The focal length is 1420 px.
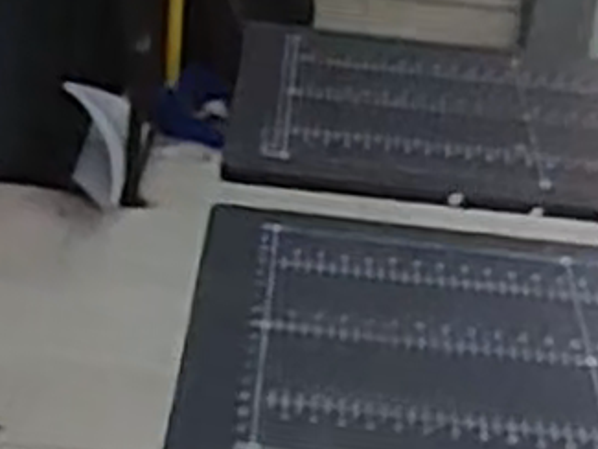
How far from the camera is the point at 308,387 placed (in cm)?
100.2

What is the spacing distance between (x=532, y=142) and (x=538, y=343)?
40.5 cm

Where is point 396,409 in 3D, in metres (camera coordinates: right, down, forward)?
(0.067, 0.127, 0.972)

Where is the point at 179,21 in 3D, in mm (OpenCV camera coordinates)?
(-232, -392, 2770)

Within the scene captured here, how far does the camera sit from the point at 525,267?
3.817 feet

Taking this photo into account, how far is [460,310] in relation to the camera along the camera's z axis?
3.634ft

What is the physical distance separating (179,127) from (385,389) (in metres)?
1.942

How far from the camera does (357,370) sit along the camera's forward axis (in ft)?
3.325

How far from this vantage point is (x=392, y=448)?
0.949 metres

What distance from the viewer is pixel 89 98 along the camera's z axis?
2.785 metres

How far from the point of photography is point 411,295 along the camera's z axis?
112.2 centimetres

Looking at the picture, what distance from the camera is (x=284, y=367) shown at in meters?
1.024

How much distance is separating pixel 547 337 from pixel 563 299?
6.7 centimetres

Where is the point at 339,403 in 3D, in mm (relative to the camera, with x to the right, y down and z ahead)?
(28, 125, 987)

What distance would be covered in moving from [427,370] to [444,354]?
0.027 m

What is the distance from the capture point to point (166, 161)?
2.938 m
